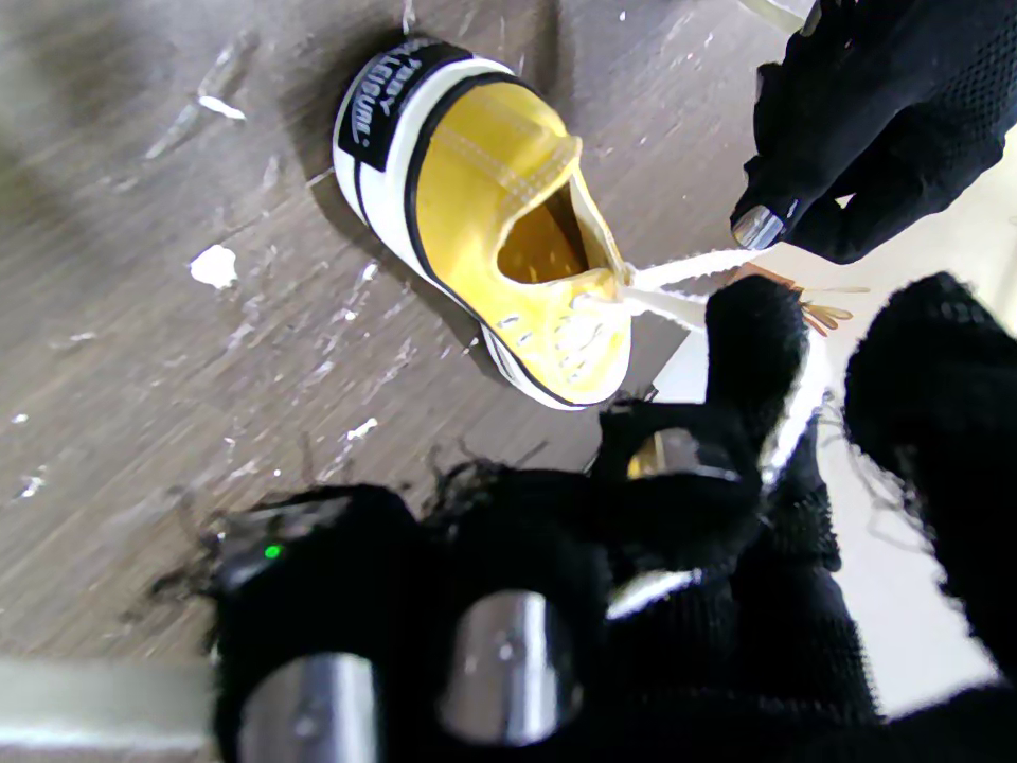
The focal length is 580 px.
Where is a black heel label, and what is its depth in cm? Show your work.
Position in the image: (399, 70)
Edges: (348, 153), (435, 40)
Span in the image = √((435 − 348)² + (153 − 40)²) = 143 px
Actual span ≈ 4.3 cm
Distance from the camera = focal length × actual span ÷ span in the image = 580 × 4.3 ÷ 143 = 17.4 cm
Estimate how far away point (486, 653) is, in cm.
6.1
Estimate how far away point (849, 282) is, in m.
0.65
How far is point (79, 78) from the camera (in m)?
0.12
